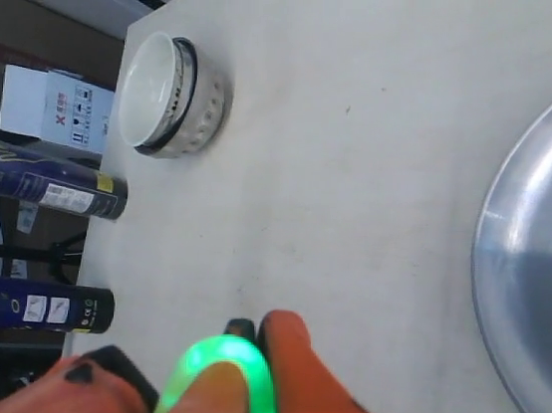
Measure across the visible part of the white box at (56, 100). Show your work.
Real size: about 23.4 cm
Edge pixels: (44, 142), (65, 72)
Size in the image = sqrt((65 - 44)^2 + (142 - 72)^2) = 73 px
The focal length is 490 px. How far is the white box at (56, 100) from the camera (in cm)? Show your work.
Distance from the camera = focal length * real size / size in the image = 490 * 23.4 / 73 = 157.1 cm
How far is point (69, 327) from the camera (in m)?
0.61
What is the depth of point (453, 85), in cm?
35.5
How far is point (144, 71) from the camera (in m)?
0.58
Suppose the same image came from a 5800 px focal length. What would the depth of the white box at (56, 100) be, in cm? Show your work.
Distance from the camera = focal length * real size / size in the image = 5800 * 23.4 / 73 = 1859.2 cm
